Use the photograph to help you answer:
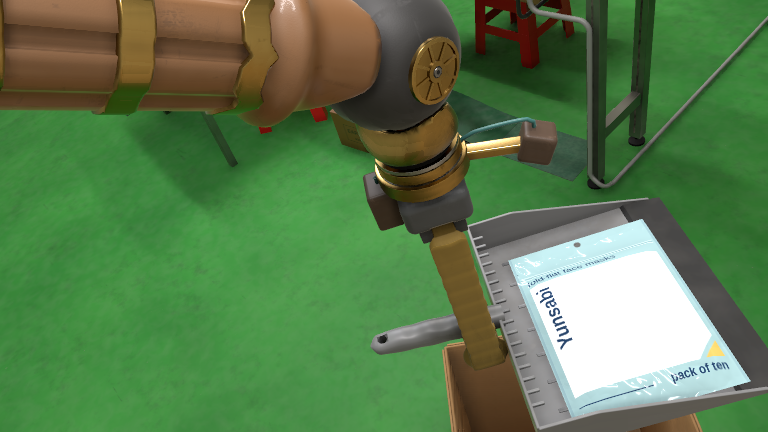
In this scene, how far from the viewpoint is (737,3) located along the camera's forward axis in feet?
7.967

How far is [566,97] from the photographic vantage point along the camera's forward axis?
227.4cm

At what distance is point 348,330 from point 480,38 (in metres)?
1.412

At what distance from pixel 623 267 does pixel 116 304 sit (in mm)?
1867

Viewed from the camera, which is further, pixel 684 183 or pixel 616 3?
pixel 616 3

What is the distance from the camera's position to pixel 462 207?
0.446m

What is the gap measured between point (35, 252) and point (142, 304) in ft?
2.146

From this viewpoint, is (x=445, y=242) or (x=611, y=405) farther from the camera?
(x=611, y=405)

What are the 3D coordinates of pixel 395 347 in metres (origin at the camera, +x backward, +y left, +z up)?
(-0.591, -0.011, -0.126)

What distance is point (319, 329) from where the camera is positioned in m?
1.801

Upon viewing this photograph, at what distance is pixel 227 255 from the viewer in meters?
2.113

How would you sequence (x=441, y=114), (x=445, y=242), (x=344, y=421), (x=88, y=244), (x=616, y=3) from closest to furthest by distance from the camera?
1. (x=441, y=114)
2. (x=445, y=242)
3. (x=344, y=421)
4. (x=88, y=244)
5. (x=616, y=3)

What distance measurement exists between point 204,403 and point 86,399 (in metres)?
0.394

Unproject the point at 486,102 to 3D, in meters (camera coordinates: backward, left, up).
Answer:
(-2.366, -0.392, 0.434)

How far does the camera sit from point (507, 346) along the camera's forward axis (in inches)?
22.76

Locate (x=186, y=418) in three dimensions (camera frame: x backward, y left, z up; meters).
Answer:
(-1.697, 0.541, -0.555)

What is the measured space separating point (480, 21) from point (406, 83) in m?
2.294

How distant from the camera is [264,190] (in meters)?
2.312

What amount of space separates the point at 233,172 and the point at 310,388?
1.072 meters

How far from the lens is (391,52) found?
1.141 feet

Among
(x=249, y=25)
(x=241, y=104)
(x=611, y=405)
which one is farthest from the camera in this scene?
(x=611, y=405)

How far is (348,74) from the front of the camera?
33.5 centimetres

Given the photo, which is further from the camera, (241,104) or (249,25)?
(241,104)
